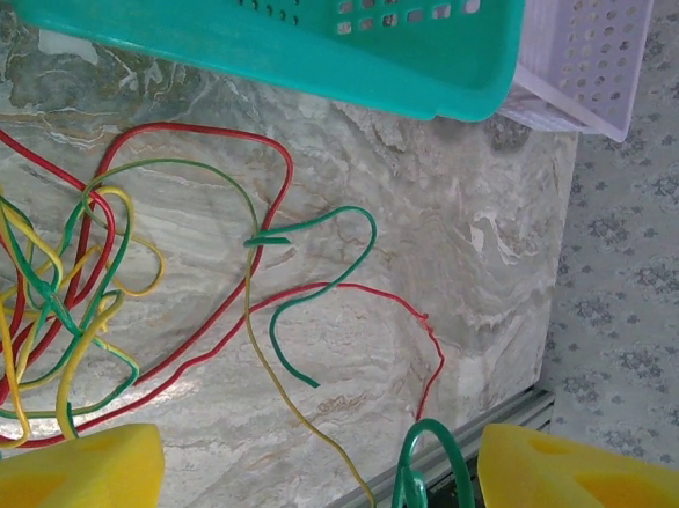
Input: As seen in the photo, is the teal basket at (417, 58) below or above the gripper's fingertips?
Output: Above.
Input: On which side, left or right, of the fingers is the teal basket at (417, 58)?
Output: Right.
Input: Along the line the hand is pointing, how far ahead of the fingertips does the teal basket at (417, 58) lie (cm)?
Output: 17.9 centimeters.
